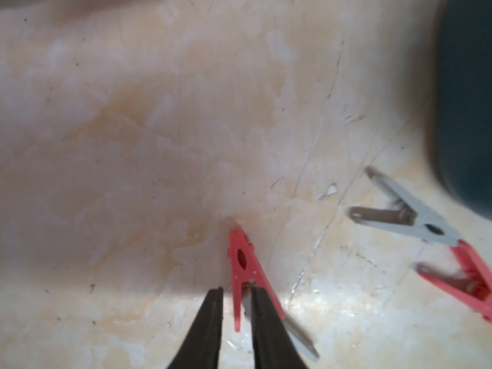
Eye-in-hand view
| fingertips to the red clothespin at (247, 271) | 0.03 meters. |
